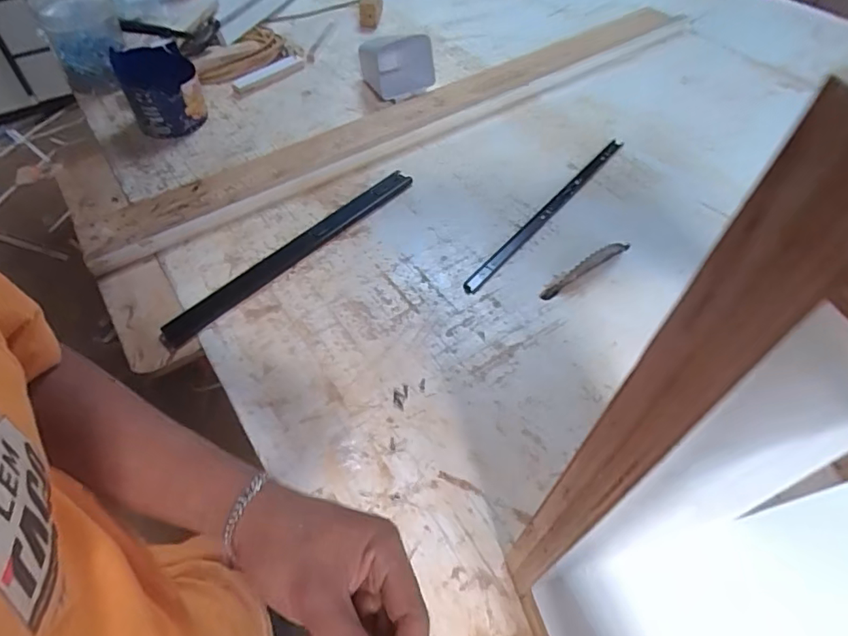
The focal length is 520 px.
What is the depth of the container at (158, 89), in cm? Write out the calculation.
Endpoints: (145, 46), (179, 138)
True size ≈ 17.4 cm
Size in the image = √((179 − 145)² + (138 − 46)²) = 98 px
Depth = focal length × true size / size in the image = 520 × 17.4 / 98 = 92.3 cm
